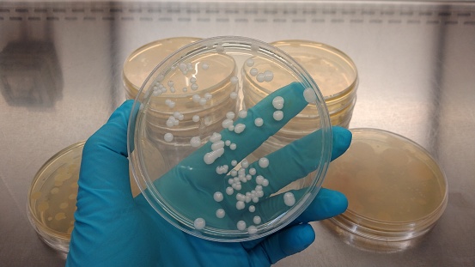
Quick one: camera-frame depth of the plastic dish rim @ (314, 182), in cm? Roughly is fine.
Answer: From the viewpoint of this photo, the plastic dish rim @ (314, 182) is 32 centimetres away.
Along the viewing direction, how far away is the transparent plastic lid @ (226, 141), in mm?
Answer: Seen from the camera, the transparent plastic lid @ (226, 141) lies at a depth of 331 millimetres.
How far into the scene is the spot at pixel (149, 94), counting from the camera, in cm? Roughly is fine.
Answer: The spot at pixel (149, 94) has a depth from the camera of 34 centimetres.
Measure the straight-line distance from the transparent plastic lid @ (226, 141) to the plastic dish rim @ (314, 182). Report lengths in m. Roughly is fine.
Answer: Straight-line distance, the transparent plastic lid @ (226, 141) to the plastic dish rim @ (314, 182): 0.04 metres.
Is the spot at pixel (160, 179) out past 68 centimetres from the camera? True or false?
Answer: False.
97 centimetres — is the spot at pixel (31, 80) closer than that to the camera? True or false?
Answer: True.
